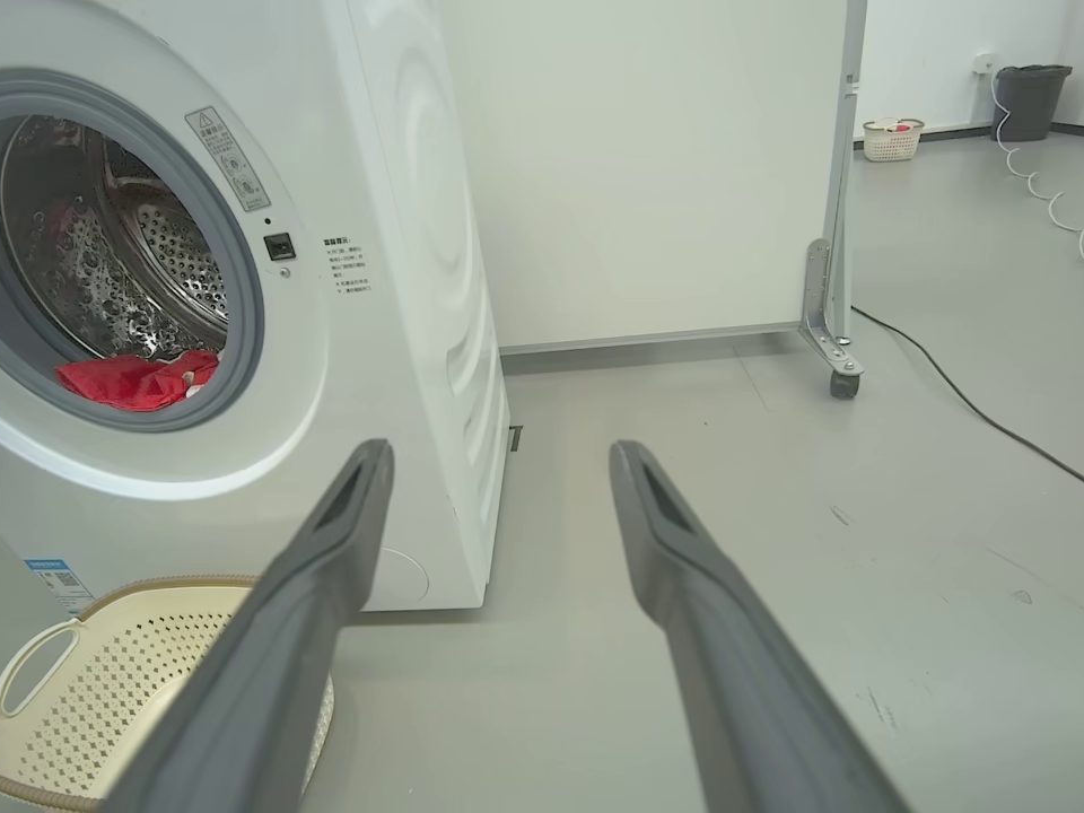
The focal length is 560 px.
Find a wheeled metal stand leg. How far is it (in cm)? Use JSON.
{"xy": [819, 252], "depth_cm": 90.7}
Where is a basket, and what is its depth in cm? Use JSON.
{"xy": [51, 749], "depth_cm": 48.6}
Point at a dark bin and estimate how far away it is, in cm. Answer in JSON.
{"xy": [1029, 86], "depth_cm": 185.3}
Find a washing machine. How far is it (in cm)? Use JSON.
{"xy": [80, 182], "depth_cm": 63.6}
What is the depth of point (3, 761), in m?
0.43
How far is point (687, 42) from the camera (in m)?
0.76
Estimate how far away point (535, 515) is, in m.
0.76
